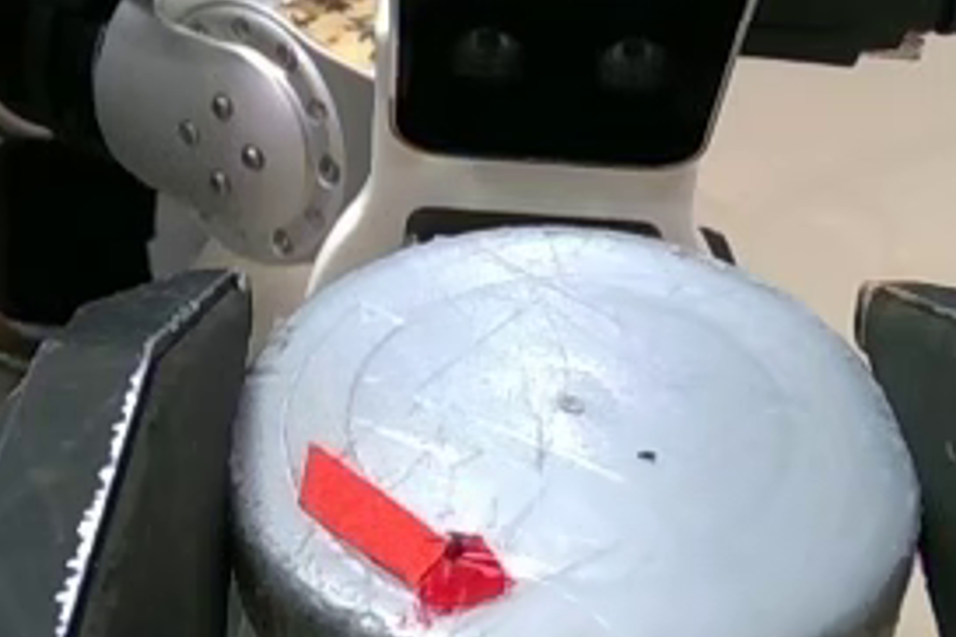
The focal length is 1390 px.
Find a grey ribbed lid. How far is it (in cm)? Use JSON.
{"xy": [674, 453], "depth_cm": 8.9}
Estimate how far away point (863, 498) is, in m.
0.087
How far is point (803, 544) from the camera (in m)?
0.084
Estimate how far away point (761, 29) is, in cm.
18.4
